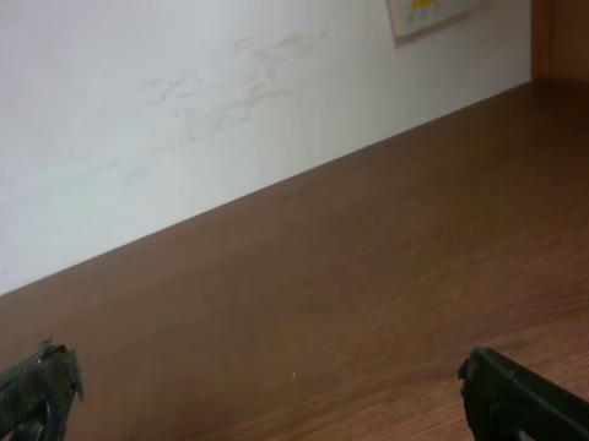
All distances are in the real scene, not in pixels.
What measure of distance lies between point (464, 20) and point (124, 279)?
61.8cm

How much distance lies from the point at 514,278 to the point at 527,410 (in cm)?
28.7

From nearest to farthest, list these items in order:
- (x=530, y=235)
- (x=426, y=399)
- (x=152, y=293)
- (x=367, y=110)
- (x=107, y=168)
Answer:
(x=426, y=399) < (x=530, y=235) < (x=152, y=293) < (x=107, y=168) < (x=367, y=110)

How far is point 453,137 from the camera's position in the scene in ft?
1.905

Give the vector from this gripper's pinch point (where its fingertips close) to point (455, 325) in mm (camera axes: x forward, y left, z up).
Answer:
(211, -127, -44)

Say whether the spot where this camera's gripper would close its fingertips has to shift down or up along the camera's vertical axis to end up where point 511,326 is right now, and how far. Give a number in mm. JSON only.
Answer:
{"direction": "down", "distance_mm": 41}

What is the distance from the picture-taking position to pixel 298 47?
56.1 cm

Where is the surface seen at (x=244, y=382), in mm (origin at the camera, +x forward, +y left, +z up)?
(315, 40, -130)

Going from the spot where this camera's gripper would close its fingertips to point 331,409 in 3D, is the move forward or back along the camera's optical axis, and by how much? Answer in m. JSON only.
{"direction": "forward", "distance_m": 0.180}

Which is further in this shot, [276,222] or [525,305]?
[276,222]

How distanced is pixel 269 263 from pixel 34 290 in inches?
15.25

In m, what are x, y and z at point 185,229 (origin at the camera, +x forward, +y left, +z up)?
(0.592, 0.164, -0.014)

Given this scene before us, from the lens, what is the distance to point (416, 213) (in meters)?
0.446

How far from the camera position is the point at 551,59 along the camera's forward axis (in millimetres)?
644

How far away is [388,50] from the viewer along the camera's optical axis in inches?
23.46

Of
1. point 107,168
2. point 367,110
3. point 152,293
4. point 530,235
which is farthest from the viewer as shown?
point 367,110

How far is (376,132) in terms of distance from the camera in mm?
646

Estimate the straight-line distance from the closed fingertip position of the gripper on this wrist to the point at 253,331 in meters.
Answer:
0.279

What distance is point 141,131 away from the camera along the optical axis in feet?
1.815

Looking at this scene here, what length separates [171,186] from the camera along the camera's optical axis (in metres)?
0.597

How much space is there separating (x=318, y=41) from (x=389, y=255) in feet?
1.110

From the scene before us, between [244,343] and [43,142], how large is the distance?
0.410m

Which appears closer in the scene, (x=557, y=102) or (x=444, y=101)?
(x=557, y=102)

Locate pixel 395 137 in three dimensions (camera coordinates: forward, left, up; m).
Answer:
(0.645, -0.161, 0.132)

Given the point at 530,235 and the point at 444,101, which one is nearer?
the point at 530,235

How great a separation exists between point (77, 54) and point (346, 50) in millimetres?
366

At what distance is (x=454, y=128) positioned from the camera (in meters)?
0.608
